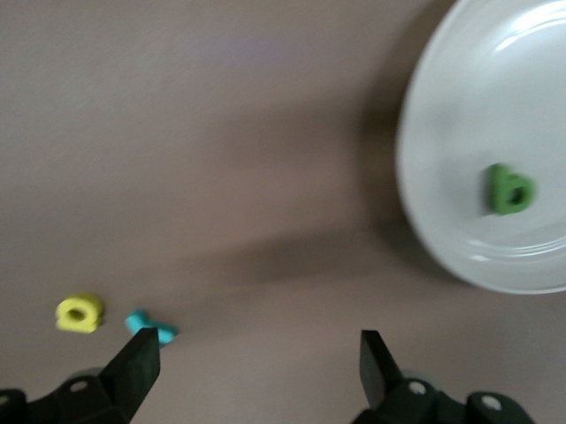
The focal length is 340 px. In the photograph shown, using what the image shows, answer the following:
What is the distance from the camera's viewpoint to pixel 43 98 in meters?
0.187

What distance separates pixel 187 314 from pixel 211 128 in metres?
0.129

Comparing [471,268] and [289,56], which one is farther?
[471,268]

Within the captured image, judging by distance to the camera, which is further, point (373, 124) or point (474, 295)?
point (474, 295)

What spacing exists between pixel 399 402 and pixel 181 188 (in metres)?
0.161

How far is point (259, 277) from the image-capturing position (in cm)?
23.1

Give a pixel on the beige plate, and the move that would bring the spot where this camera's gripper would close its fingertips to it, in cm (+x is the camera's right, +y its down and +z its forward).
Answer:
[469,107], offset (11.6, -12.0, 3.0)

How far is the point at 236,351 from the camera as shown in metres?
0.251

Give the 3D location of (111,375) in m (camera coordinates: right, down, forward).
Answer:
(-0.058, 0.054, 0.113)

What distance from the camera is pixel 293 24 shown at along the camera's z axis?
18.1 cm

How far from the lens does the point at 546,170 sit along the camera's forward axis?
0.688 feet

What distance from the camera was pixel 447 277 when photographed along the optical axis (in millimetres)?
238

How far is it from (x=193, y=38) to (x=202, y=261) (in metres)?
0.132

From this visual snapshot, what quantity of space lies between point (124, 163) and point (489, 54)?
8.47 inches

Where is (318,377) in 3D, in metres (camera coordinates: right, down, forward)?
(0.026, 0.127, 0.263)

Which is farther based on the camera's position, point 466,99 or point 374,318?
point 374,318

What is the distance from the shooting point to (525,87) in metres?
0.193

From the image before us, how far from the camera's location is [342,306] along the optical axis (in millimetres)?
242
